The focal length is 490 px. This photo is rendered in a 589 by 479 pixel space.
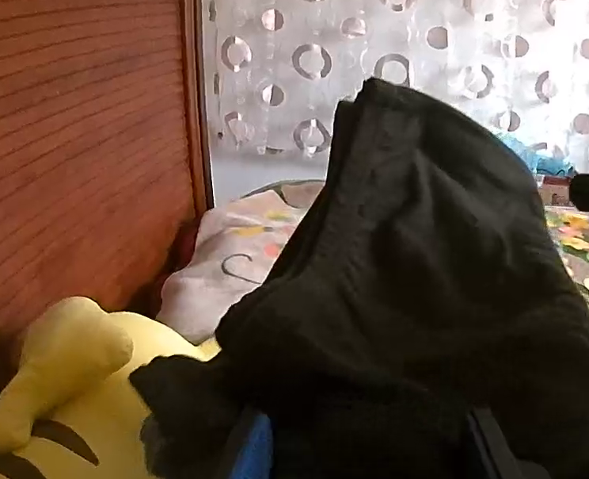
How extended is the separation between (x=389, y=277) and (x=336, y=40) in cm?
166.8

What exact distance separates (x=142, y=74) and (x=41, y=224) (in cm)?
32.2

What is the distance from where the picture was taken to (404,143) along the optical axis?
21.1cm

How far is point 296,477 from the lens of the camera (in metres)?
0.121

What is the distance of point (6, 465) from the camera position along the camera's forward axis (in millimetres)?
291

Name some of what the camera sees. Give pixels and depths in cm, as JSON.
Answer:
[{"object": "yellow plush toy", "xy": [62, 437], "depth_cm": 33.4}, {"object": "black pants", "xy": [418, 278], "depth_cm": 15.9}, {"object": "wooden wardrobe door", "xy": [46, 48], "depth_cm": 54.9}]

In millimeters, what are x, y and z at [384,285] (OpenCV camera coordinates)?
(30, 15, 161)

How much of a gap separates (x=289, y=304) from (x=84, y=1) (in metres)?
0.660

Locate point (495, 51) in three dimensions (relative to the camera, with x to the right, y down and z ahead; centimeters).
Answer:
(67.9, -68.9, 154.4)

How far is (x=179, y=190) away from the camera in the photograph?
935mm

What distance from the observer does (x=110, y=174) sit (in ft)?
2.374

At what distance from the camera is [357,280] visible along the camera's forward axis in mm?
161

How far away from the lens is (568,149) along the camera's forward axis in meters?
1.608

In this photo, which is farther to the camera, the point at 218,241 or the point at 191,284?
the point at 218,241

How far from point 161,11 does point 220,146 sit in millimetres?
1147

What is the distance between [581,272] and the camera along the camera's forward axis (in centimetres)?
84.2

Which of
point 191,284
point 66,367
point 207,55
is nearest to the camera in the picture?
point 66,367
